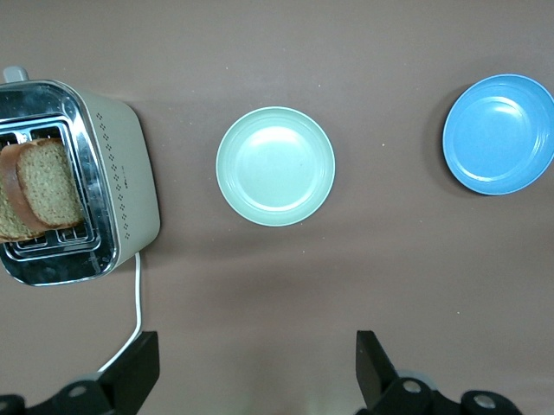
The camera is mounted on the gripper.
**Question:** With depth held fixed, what translation aligns the gripper with the mint-green plate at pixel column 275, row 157 in inches? Positive means right and up.
**Answer:** +0.1, +4.6

**Question:** fingertips to the bread slice at pixel column 39, row 183, full move in tool frame pls
(Unit: inches) Use signs: + is right and up and forward.
**Answer:** -10.3, +2.9, +8.6

**Question:** Along the approach direction, how far must the gripper still advance to reach the toaster in inches?
**Answer:** 10.5

